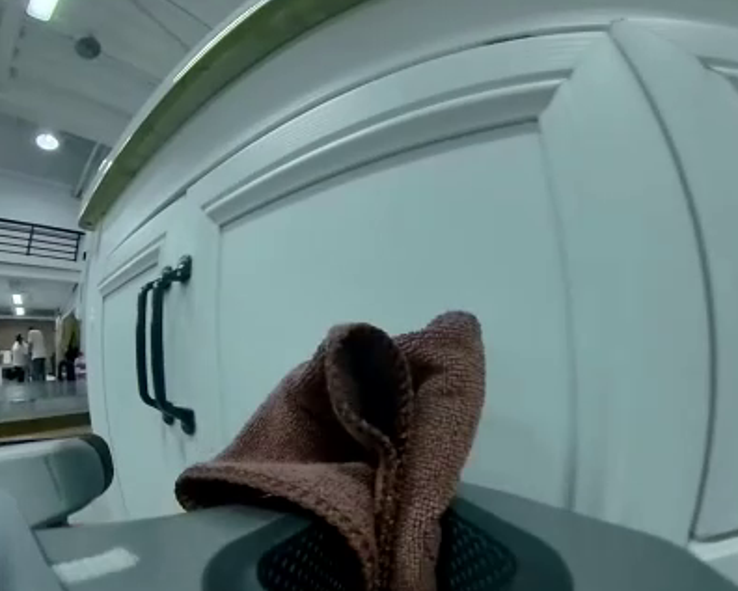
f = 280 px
* **depth of the point at (422, 304):** 11 cm
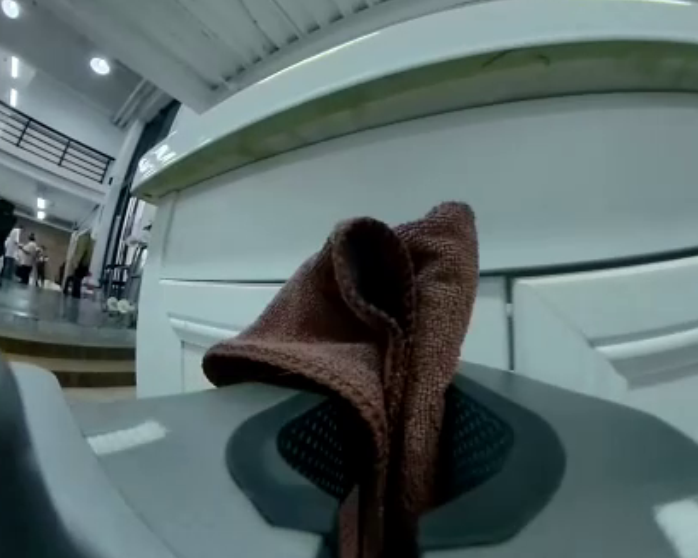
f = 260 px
* **depth of the point at (250, 106):** 16 cm
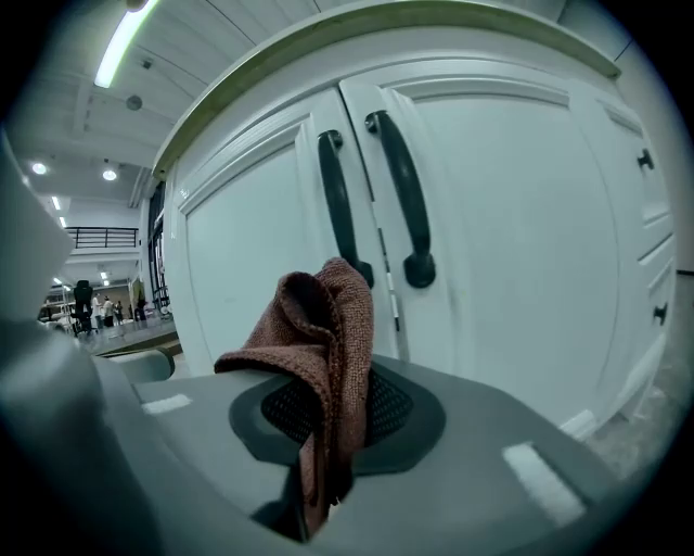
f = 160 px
* **depth of the point at (196, 306):** 18 cm
